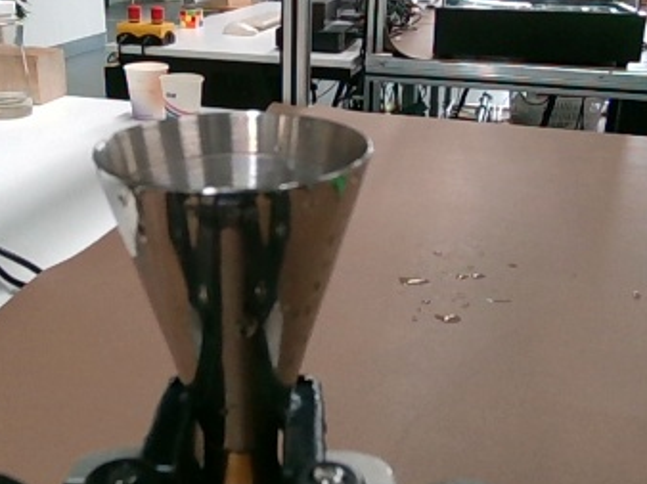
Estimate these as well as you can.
Give me the range from the camera to the spot at <188, 278>. (Unit: centimeters)

12.7cm.

Which one's further back, the spot at <630, 144> or the spot at <184, 354>?

The spot at <630, 144>.

Find the distance between the spot at <213, 324> and the spot at <630, 144>. (Unit: centimeters)

112.2cm.

From the camera, how far is the spot at <445, 272>? (Unit: centimeters)

70.6cm.

Is the spot at <213, 324> nearer to the camera than the spot at <299, 54>, or the other way round?

The spot at <213, 324>.

What is the depth value of the spot at <184, 165>? (Unit: centimeters)

14.3cm.

